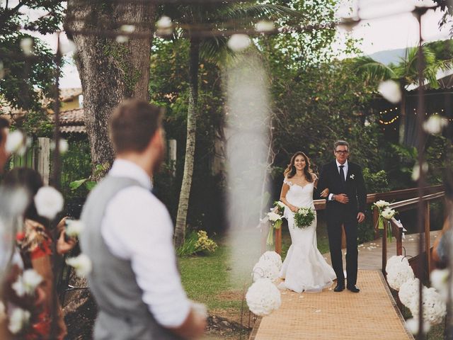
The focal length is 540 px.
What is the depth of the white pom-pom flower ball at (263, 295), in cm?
439.8
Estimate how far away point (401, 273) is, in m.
5.266
